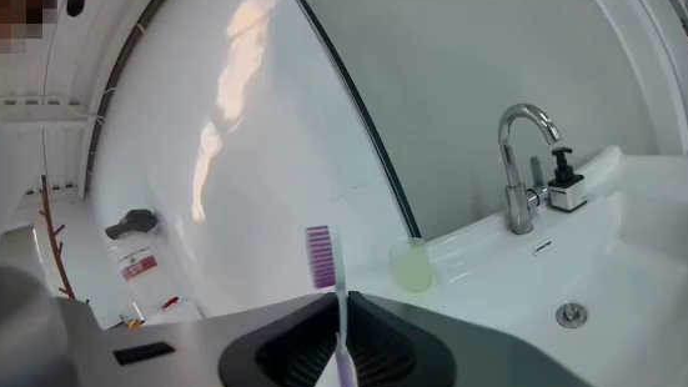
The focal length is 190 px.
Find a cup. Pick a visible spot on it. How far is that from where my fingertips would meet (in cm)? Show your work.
Where the fingertips would meet: pixel (335, 290), depth ≈ 10.7 cm
Cup: pixel (412, 264), depth ≈ 36.0 cm
Forward = object depth − fingertip depth = 36.0 − 10.7 = 25.3 cm
Right of the fingertips ≈ 13.9 cm
Down from the fingertips ≈ 7.4 cm
Total distance = √(forward² + right² + down²) = √(25.3² + 13.9² + 7.4²) = 29.8 cm
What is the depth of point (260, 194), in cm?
53.9
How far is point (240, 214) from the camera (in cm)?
57.2
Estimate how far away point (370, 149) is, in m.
0.442
